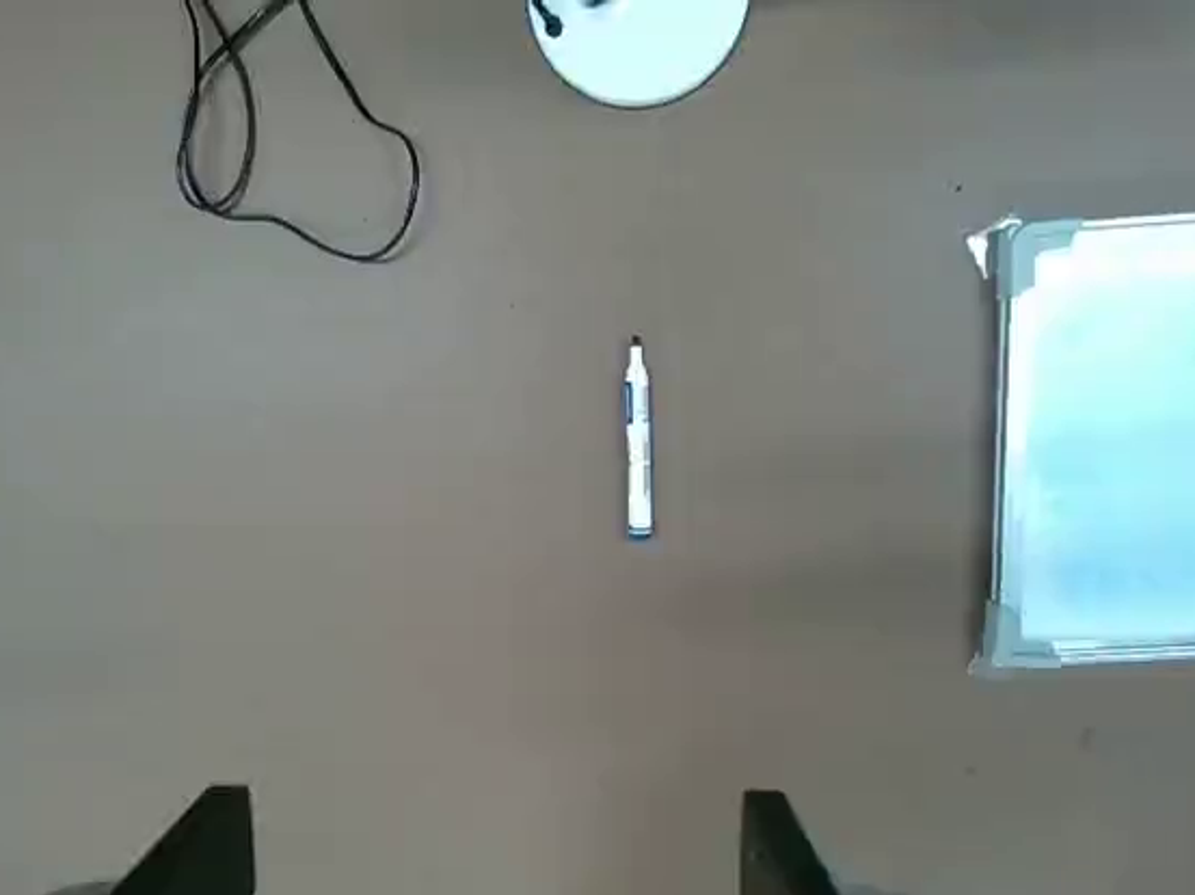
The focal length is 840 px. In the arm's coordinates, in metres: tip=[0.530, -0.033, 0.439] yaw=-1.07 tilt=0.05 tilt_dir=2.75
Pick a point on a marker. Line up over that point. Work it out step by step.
Marker: at (636, 377)
Spot straight below the gripper: (568, 505)
Gap right in the picture ≈ 0.045 m
Gap up in the picture ≈ 0.087 m
Picture right, in the arm's axes = (cos(yaw), sin(yaw)) = (cos(-1.07), sin(-1.07)) = (0.480, -0.877)
Picture up, in the arm's axes = (-sin(yaw), cos(yaw)) = (0.877, 0.480)
Move = gap right * picture right + gap up * picture up = 0.045 * (0.480, -0.877) + 0.087 * (0.877, 0.480) = (0.098, 0.002) m
New position = tip + move = (0.530, -0.033) + (0.098, 0.002) = (0.628, -0.031) m
Length of the move = sqrt(0.098^2 + 0.002^2) = 0.098 m
Already lined up (within 0.02 m)? 0.098 >= 0.02, so no
